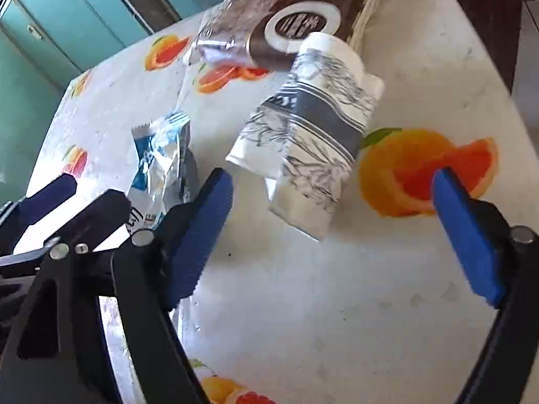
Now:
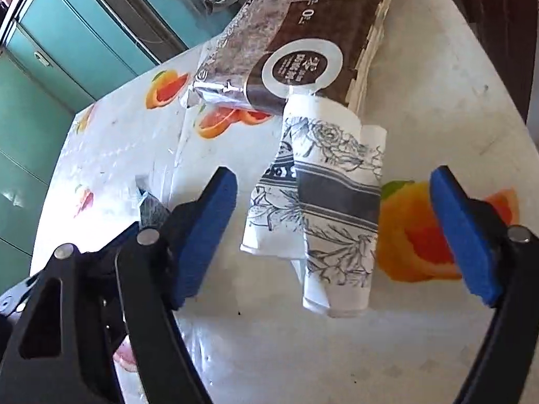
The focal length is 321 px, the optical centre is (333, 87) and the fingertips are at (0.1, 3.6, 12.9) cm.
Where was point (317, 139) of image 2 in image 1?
[323, 68]
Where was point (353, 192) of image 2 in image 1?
[344, 125]
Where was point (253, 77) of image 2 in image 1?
[256, 34]
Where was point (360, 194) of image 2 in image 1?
[350, 128]
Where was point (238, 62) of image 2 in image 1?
[242, 22]
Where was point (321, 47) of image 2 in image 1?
[321, 8]
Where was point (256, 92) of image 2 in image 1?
[258, 47]
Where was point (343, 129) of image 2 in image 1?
[346, 66]
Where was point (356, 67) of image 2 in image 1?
[352, 26]
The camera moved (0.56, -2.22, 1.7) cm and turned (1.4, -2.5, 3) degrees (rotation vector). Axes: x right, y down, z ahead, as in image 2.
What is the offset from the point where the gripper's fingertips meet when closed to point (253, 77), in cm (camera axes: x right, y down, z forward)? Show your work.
In image 1: (256, 34)
Lens distortion: small
With the camera's turn undone = (256, 34) rotated by (-1.4, 2.5, -3) degrees = (268, 46)
Shift in y = 46 − 77 = -31 px
Pixels from centre = 46 − 87 = -41 px
Depth = (focal length × move down − pixels from centre × move ahead) ÷ shift = (321 × (-2.22) − (-41) × 1.7) ÷ (-31) = (-712.62 − (-69.7)) ÷ (-31) = -642.92 ÷ (-31) = 20.7 cm
Right of the camera = (x − centre x) × depth ÷ focal length = (253 − 333) × 20.7 ÷ 321 = -5.2 cm
Down from the camera = (y − centre y) × depth ÷ focal length = (77 − 87) × 20.7 ÷ 321 = -0.6 cm
Offset = (right, down, depth) − fingertips = (-5.2, -0.6, 20.7) − (0.1, 3.6, 12.9) = (-5.3, -4.2, 7.8) cm
Is that point where the fingertips would close? no
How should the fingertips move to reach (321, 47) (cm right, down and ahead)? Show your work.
In image 1: (321, 8)
Lens distortion: small
With the camera's turn undone = (321, 8) rotated by (-1.4, 2.5, -3) degrees = (331, 17)
Shift in y = 17 − 47 = -30 px
Pixels from centre = 17 − 87 = -70 px
Depth = (focal length × move down − pixels from centre × move ahead) ÷ shift = (321 × (-2.22) − (-70) × 1.7) ÷ (-30) = (-712.62 − (-119)) ÷ (-30) = -593.62 ÷ (-30) = 19.8 cm
Right of the camera = (x − centre x) × depth ÷ focal length = (321 − 333) × 19.8 ÷ 321 = -0.7 cm
Down from the camera = (y − centre y) × depth ÷ focal length = (47 − 87) × 19.8 ÷ 321 = -2.5 cm
Offset = (right, down, depth) − fingertips = (-0.7, -2.5, 19.8) − (0.1, 3.6, 12.9) = (-0.8, -6.1, 6.9) cm
Is that point where the fingertips would close? no
